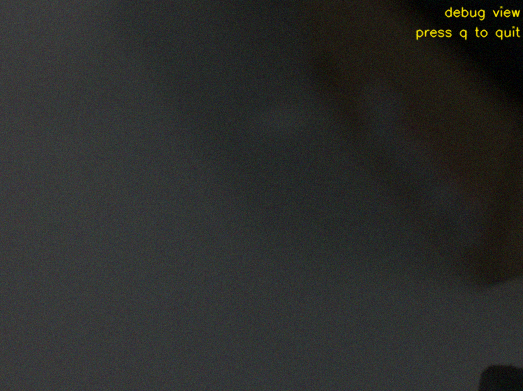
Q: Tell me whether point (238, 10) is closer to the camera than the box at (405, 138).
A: no
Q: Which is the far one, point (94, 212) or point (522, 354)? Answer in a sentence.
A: That's point (94, 212).
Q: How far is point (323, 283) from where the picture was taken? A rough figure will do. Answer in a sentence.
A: The camera is 487 mm from point (323, 283).
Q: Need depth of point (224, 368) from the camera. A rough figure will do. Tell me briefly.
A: 452 mm.
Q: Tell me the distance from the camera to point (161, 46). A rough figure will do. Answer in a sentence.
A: It's 647 mm away.
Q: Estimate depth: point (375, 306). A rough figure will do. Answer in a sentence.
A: Its depth is about 474 mm.
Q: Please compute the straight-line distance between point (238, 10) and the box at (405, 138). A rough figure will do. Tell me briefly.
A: Around 228 mm, point to point.
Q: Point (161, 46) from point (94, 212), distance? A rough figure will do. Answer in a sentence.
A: It's about 168 mm.
